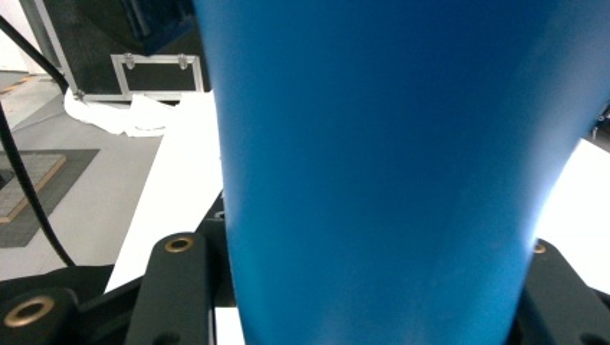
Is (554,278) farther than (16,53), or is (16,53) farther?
(16,53)

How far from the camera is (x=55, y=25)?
1661 millimetres

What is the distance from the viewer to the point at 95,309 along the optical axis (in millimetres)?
64

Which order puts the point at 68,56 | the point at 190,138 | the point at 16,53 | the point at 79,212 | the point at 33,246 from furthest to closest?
1. the point at 16,53
2. the point at 68,56
3. the point at 79,212
4. the point at 33,246
5. the point at 190,138

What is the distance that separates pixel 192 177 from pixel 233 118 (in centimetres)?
28.0

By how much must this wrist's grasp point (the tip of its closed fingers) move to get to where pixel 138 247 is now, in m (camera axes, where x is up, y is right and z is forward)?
(-0.051, -0.135, 0.124)

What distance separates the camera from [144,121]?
172.3 cm

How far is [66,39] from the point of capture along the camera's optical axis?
1703 mm

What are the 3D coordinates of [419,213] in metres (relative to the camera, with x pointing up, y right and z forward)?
(-0.006, 0.016, 0.043)

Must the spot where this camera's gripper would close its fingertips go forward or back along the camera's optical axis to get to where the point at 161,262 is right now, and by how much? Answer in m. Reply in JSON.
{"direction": "back", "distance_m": 0.044}

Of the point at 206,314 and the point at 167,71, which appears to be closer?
the point at 206,314

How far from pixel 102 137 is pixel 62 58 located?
1.772 feet

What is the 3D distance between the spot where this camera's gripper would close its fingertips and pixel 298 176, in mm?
69

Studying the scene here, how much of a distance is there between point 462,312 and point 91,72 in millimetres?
2249

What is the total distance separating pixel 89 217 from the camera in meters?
1.21

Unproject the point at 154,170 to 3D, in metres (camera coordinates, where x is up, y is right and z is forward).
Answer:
(0.002, -0.152, 0.316)

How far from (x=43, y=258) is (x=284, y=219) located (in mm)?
1390

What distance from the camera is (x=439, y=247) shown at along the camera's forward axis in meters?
0.05

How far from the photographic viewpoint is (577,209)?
29.6 centimetres

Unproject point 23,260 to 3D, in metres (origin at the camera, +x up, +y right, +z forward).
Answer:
(-0.304, -0.958, 1.060)

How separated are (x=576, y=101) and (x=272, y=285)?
0.05 m

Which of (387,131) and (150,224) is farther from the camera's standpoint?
(150,224)

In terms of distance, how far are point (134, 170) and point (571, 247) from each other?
1.58 meters

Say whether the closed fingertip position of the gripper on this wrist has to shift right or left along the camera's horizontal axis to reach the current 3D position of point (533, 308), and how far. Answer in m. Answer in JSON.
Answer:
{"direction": "right", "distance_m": 0.034}

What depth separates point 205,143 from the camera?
36.3cm

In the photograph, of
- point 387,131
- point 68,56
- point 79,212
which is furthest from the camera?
point 68,56

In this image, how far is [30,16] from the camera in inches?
74.48
